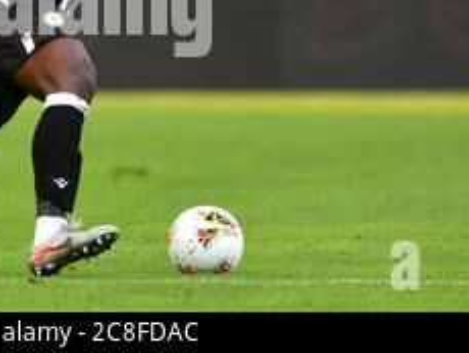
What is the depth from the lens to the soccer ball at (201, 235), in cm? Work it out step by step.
Edge pixels: (168, 239), (244, 239)
Real span across the view ≈ 30.4 cm
Span in pixels = 244 - 168 = 76 px
Focal length ≈ 2470 px
Depth = focal length · real span / span in pixels = 2470 · 30.4 / 76 = 988.0 cm
